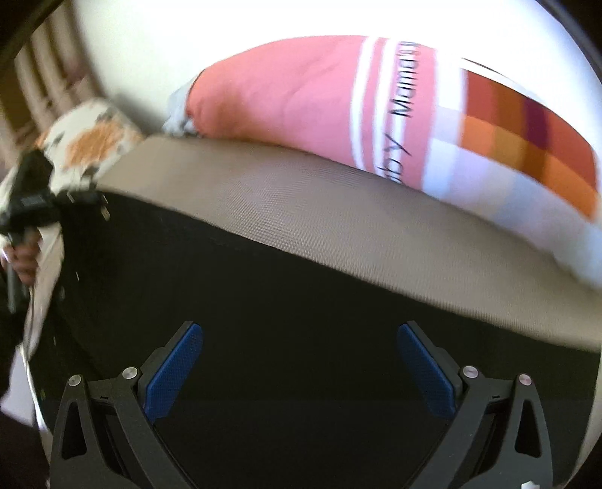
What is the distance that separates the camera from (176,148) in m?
0.360

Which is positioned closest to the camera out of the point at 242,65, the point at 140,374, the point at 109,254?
the point at 140,374

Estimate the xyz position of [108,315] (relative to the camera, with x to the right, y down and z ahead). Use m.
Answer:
(-0.217, 0.068, 0.191)

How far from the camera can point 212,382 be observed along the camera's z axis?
0.152 metres

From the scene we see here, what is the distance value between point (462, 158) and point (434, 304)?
0.392 ft

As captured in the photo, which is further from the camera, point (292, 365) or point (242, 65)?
point (242, 65)

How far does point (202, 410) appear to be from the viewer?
0.139m

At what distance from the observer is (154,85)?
1.219 ft

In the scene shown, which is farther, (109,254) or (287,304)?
(109,254)

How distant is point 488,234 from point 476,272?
0.056m

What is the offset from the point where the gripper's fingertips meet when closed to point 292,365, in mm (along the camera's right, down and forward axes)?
(-6, 44, 26)

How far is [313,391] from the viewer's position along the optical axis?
0.143 m

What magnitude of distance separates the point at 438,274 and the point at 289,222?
0.486 feet

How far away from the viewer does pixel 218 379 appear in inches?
6.03

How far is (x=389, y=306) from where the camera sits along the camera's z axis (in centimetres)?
17.0

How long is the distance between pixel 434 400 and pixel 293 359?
11.0cm

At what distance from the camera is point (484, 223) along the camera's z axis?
0.639 ft

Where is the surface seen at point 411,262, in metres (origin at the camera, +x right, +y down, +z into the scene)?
(0.098, 0.006, 0.187)

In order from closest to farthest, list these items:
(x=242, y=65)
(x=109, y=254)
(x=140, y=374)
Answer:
1. (x=140, y=374)
2. (x=242, y=65)
3. (x=109, y=254)

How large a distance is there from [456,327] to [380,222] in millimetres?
120

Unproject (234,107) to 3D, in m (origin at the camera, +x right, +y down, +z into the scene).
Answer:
(-0.082, -0.187, 0.243)

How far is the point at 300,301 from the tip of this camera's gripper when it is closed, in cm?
5.2

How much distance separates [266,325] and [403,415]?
0.412 ft

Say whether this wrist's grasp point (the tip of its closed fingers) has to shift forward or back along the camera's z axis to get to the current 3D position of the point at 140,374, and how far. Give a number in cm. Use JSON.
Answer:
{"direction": "back", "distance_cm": 6.6}

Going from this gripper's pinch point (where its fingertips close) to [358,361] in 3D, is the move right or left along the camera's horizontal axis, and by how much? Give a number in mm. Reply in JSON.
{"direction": "right", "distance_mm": 41}

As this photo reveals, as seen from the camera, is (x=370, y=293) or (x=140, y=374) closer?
(x=140, y=374)

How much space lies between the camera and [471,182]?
0.142 metres
